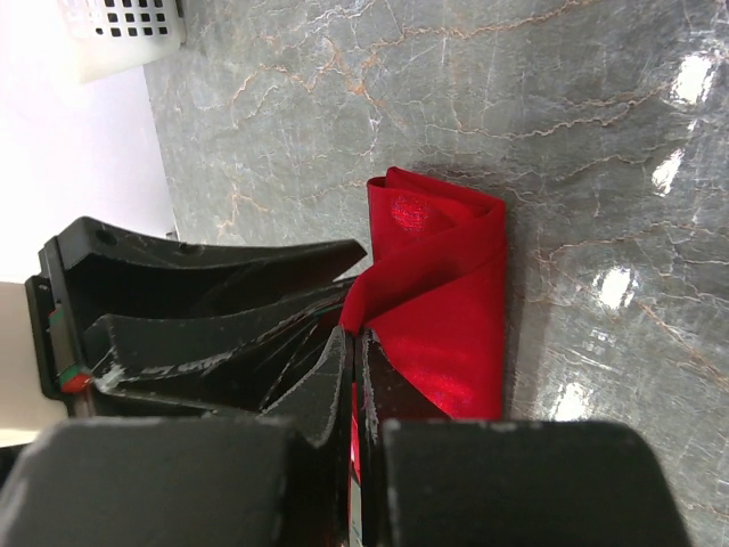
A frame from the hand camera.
Depth to the napkin located at (x=450, y=296), please. (in cm)
around 16.8 centimetres
Depth to the spot at (x=38, y=64), please. (in cm)
around 56.6 centimetres
Depth to the spot at (x=499, y=353), please. (in cm)
around 19.1 centimetres
Depth to the spot at (x=512, y=251), please. (in cm)
around 17.8 centimetres
Depth to the spot at (x=559, y=248), please. (in cm)
around 16.1 centimetres
